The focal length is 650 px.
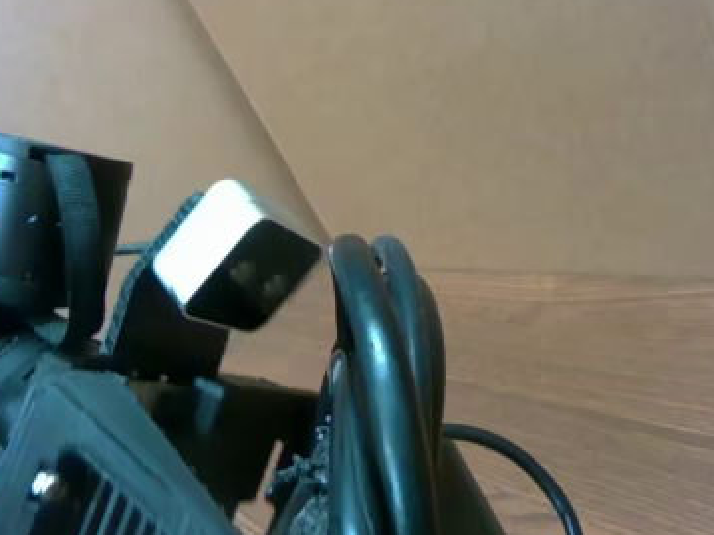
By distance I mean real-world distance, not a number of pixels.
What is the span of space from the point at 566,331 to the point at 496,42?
274 mm

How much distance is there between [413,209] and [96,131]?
46.9cm

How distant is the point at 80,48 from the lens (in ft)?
3.003

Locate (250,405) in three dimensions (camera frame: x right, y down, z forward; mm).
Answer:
(-38, 49, 239)

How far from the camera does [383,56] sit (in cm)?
67.7

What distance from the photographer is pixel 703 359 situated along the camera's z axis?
1.553 ft

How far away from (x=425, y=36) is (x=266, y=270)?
46.5 cm

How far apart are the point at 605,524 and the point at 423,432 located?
402mm

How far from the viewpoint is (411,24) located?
61.9 cm

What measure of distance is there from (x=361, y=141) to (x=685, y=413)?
50.1 cm

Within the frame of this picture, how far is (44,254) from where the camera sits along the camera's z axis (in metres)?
0.239

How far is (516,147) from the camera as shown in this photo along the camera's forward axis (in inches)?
24.36

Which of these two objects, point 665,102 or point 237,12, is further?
point 237,12

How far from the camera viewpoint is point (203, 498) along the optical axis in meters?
0.156

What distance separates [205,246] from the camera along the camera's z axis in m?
0.207

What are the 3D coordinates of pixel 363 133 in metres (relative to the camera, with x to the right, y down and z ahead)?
(0.010, -0.166, 0.794)

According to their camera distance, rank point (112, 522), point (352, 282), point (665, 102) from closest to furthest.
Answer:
1. point (352, 282)
2. point (112, 522)
3. point (665, 102)

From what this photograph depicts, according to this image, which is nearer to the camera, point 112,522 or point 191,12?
point 112,522

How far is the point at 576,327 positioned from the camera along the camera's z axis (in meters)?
0.593

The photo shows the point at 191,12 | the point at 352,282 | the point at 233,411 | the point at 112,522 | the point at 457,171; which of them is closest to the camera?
the point at 352,282

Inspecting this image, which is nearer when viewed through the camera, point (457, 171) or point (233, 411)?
point (233, 411)

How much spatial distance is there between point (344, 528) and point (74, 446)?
0.113 metres

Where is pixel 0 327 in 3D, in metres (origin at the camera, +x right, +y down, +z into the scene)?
(-0.126, 0.021, 0.240)
